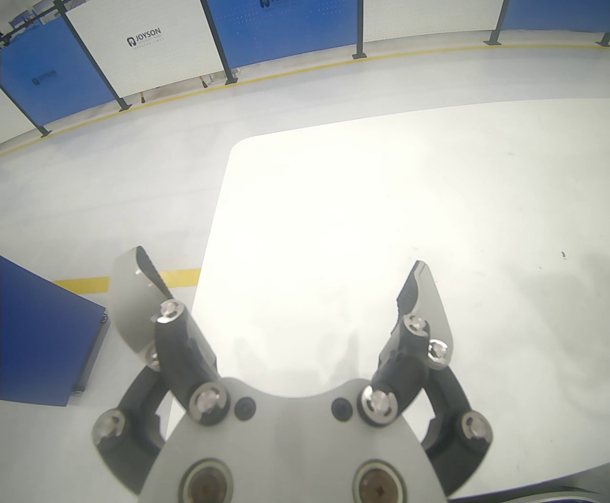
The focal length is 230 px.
Checking: how far is the spot at (157, 115) from my camera right now? Roughly is fine. Answer in a sentence. The spot at (157, 115) sits about 8 feet away.
The spot at (96, 478) and the spot at (416, 169): which one is nearer to the camera? Tell me briefly. Looks like the spot at (416, 169).
Work out how far the spot at (146, 27) is from the camera's viewpoint. Roughly is fine. Tell me briefly. Close to 8 feet.
Please tell me the depth of the spot at (204, 108) as seen from the camera. Roughly is fine. Answer in a sentence. The depth is 8 feet.
I need to know which is nearer the camera, the spot at (360, 55) or the bare table at (381, 190). Tell me briefly. The bare table at (381, 190).
